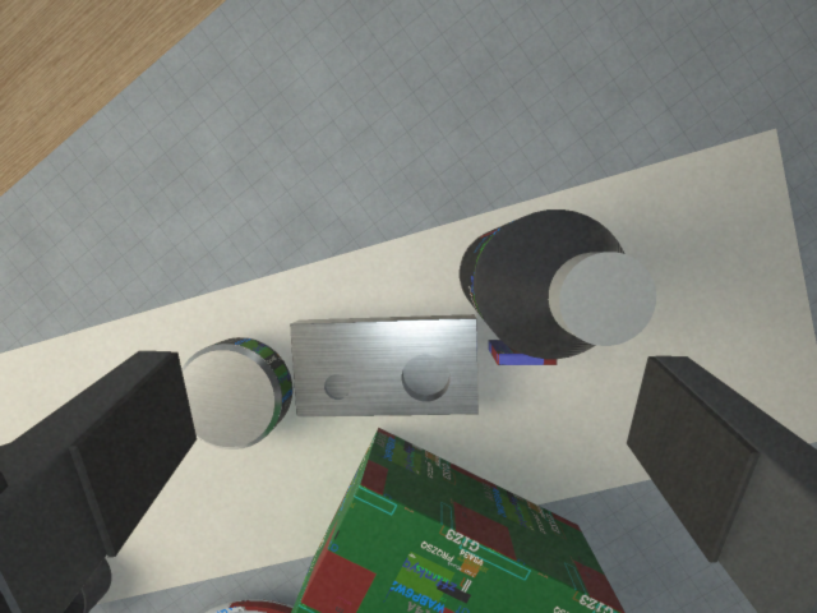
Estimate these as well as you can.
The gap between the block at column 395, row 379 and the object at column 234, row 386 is 0.7 cm.
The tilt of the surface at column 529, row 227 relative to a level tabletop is 62 degrees.
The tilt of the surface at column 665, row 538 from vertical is 90 degrees.
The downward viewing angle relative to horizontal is 82 degrees.
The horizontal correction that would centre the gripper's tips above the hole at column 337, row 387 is 10.1 cm.
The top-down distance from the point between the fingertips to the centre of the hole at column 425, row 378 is 6.4 cm.
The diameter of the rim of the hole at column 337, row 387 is 2.1 cm.
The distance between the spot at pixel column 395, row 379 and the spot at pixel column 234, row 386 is 12.3 cm.
